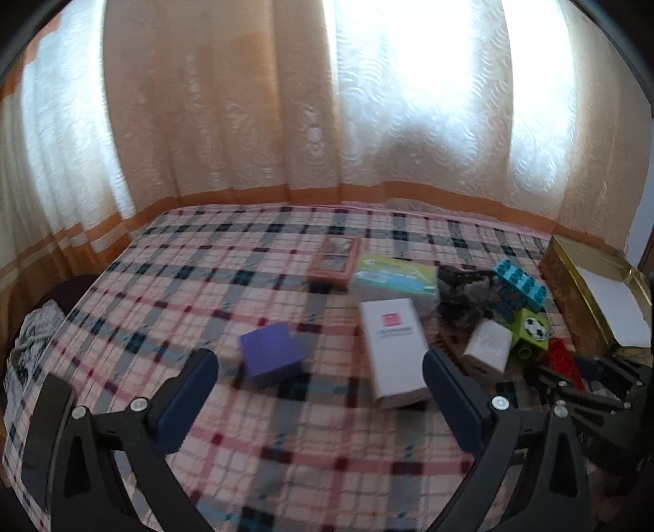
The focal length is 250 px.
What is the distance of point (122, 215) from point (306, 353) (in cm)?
51.4

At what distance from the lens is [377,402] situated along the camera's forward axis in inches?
5.46

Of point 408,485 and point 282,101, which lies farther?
point 282,101

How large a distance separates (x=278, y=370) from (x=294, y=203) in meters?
0.301

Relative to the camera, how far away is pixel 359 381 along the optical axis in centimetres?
16.8

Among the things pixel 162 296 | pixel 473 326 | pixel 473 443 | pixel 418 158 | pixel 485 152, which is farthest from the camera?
pixel 418 158

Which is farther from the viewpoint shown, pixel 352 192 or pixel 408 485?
pixel 352 192

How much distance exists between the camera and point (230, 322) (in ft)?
0.704

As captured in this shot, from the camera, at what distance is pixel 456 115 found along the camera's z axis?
261 mm

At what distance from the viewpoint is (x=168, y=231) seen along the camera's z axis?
366mm

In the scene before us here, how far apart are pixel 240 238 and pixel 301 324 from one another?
17.4 centimetres

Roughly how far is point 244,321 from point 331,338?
79 millimetres

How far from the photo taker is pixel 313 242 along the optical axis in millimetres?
307

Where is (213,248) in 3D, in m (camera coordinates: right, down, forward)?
(-0.142, -0.042, 0.310)

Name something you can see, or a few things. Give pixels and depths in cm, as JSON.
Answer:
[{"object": "green-blue pack", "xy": [395, 276], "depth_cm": 21.0}, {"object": "purple box", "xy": [272, 354], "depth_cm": 16.7}, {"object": "plaid bedspread", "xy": [254, 262], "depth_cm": 28.1}, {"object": "tall white box", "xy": [393, 350], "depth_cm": 15.5}]

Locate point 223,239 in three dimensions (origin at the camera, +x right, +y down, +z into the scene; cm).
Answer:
(-13.4, -5.7, 32.7)

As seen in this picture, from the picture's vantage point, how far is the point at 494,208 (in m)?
0.336

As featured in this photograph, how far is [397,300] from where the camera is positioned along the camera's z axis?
0.188 m
